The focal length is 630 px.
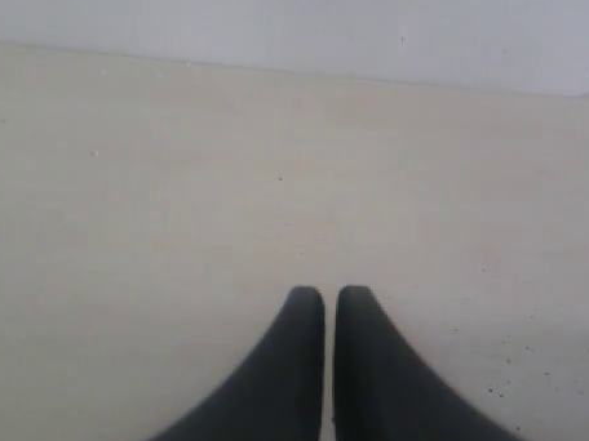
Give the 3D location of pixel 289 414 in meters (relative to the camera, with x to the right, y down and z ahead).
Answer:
(0.000, 0.022, 0.073)

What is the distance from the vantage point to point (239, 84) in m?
0.637

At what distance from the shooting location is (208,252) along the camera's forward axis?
1.394ft

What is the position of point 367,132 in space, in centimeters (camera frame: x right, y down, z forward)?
(6.7, -8.2, 58.1)

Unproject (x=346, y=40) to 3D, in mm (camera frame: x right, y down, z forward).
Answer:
(53, -184, 639)

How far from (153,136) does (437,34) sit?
0.307 meters

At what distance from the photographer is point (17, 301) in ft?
1.239

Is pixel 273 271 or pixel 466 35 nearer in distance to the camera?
pixel 273 271

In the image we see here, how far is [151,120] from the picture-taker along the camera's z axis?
56.0cm

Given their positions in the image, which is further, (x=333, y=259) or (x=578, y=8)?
(x=578, y=8)

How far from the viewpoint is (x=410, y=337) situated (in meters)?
0.377

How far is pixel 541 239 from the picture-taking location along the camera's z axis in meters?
0.470

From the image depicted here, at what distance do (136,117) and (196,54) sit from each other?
0.401 feet

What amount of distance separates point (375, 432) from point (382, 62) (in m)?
0.622

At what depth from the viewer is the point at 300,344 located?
92 millimetres

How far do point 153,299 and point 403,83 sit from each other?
405mm

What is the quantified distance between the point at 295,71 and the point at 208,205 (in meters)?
0.254

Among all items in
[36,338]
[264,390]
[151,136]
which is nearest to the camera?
[264,390]

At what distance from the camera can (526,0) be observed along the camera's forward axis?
0.620 m

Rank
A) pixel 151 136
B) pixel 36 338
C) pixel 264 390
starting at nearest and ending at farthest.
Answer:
pixel 264 390, pixel 36 338, pixel 151 136

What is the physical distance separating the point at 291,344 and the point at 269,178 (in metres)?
0.413

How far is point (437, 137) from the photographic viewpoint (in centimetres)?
58.8
